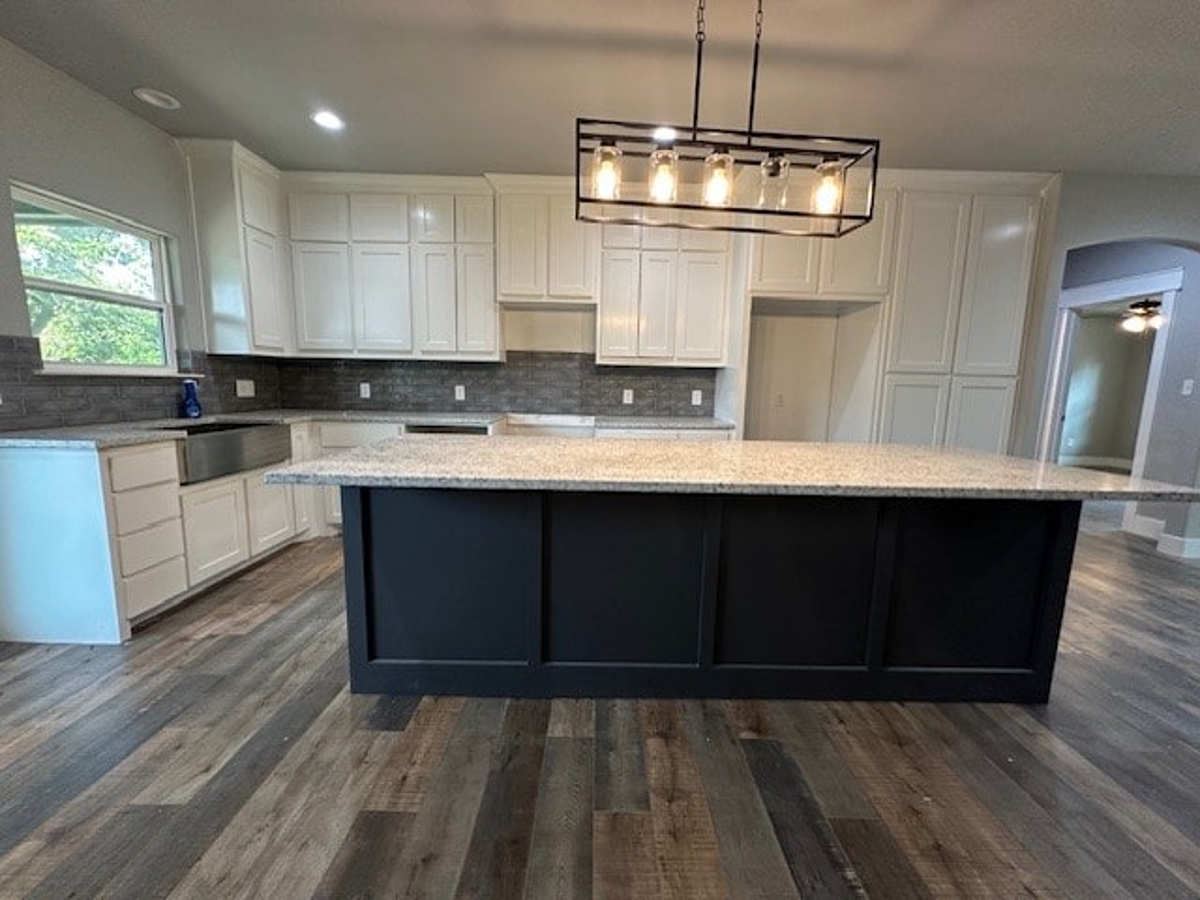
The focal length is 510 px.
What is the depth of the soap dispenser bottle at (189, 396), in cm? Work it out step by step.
Opposite edges: (186, 378), (192, 419)
Actual size ≈ 26.7 cm
Size in the image = sqrt((192 - 186)^2 + (419 - 378)^2) = 41 px
Depth = focal length * actual size / size in the image = 510 * 26.7 / 41 = 332.1 cm
